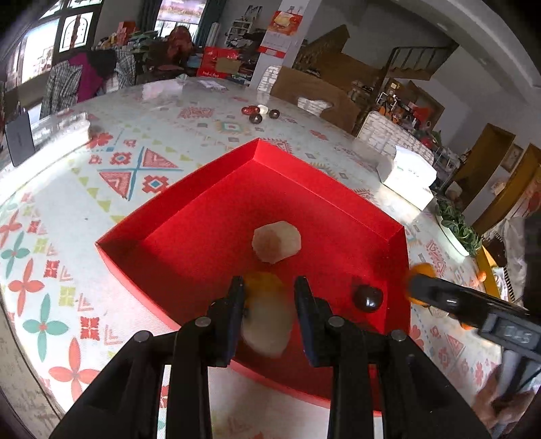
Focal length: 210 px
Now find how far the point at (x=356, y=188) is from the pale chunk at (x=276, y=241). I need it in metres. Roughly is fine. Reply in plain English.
Approximately 0.25 m.

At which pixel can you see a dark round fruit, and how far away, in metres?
(x=367, y=298), 0.16 m

